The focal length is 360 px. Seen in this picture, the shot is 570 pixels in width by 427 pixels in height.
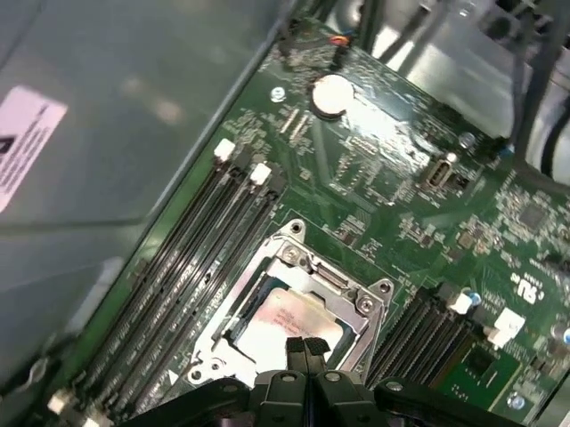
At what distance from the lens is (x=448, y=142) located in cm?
18.3

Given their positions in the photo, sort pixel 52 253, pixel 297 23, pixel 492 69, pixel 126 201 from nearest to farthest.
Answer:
pixel 52 253, pixel 126 201, pixel 297 23, pixel 492 69

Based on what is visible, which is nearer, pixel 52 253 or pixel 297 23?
pixel 52 253

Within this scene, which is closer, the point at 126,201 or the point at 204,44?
the point at 204,44

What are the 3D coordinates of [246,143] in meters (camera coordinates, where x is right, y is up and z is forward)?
(-0.019, 0.038, 0.183)

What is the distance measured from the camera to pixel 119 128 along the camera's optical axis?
107 mm

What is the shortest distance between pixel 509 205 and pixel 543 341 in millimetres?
74

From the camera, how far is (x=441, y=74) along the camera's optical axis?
0.196 meters

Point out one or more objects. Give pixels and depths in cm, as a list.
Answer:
- pale cpu [272, 320]: 17.8 cm
- silver cpu cover [313, 271]: 17.9 cm

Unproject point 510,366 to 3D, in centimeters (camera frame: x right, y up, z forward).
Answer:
(10.0, -6.6, 15.4)

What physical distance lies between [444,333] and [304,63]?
0.157 m

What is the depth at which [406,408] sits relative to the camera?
0.334ft

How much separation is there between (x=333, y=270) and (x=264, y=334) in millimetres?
48

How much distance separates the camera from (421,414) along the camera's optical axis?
0.324 ft

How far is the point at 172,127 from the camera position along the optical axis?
142 mm

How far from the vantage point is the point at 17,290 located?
111 millimetres

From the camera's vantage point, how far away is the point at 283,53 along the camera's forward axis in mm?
182

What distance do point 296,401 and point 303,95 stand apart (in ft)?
0.469
